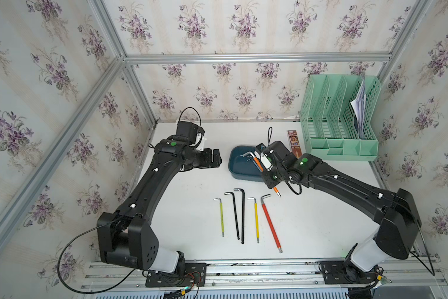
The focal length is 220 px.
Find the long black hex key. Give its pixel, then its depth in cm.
(243, 228), 84.6 cm
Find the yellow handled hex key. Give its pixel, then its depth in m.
(256, 210), 0.895 m
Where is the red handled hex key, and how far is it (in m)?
(271, 228), 0.848 m
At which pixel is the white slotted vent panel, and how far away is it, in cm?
(328, 294), 71.6 cm
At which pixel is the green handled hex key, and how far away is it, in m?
(222, 224), 0.864 m
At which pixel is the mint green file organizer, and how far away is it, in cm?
(341, 114), 124.8 cm
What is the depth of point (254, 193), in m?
0.942
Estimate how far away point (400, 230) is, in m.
0.417
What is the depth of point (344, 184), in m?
0.504
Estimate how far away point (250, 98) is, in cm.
118.1
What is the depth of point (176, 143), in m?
0.579
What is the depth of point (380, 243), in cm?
47.2
